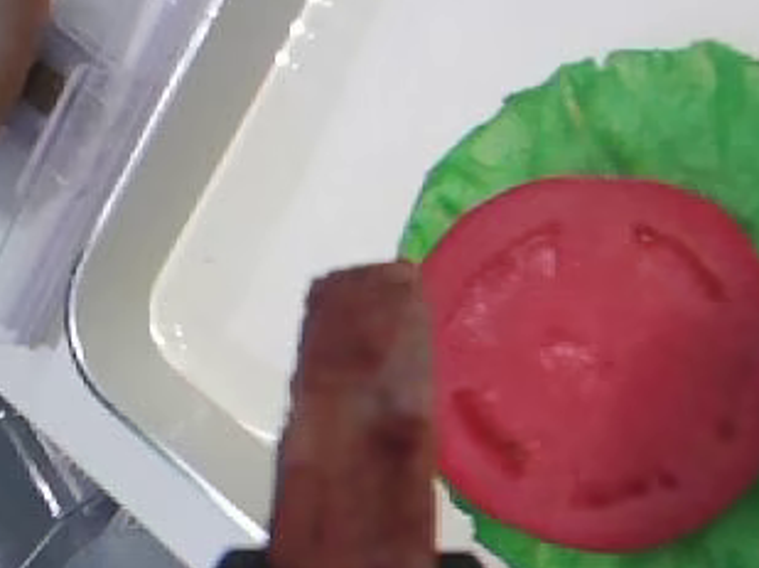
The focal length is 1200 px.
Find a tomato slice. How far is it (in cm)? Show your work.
Location: (615, 335)
Opposite edges: (596, 177), (630, 549)
Size in pixels = sqrt((630 - 596)^2 + (549 - 177)^2) = 374 px
Actual size ≈ 7.8 cm
Distance from the camera = focal length * actual size / size in pixels = 1200 * 7.8 / 374 = 25.0 cm
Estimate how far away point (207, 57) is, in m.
0.304
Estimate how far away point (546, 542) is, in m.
0.261
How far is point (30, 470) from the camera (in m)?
1.270
